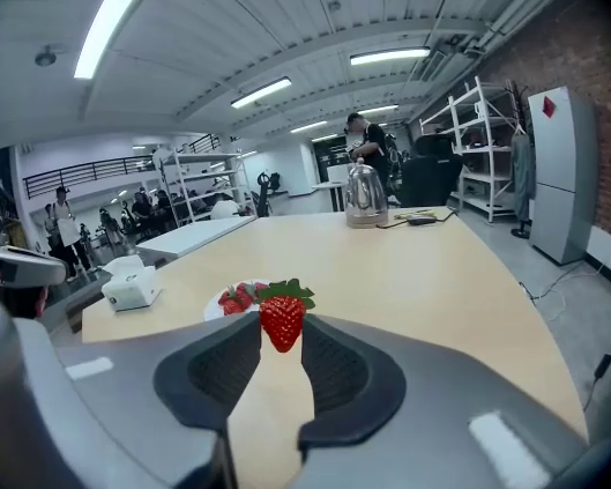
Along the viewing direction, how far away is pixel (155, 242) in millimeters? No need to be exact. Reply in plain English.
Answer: Roughly 969 mm.
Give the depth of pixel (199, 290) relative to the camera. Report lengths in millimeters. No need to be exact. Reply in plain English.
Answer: Pixel (199, 290) sits about 385 mm away.
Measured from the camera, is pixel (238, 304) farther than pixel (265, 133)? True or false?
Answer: False
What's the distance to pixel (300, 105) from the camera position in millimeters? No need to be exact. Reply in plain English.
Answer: Depth: 3431 mm.
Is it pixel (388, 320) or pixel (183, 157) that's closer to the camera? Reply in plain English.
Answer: pixel (388, 320)
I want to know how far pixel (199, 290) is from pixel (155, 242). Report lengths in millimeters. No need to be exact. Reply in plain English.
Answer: About 986 mm, straight-line.
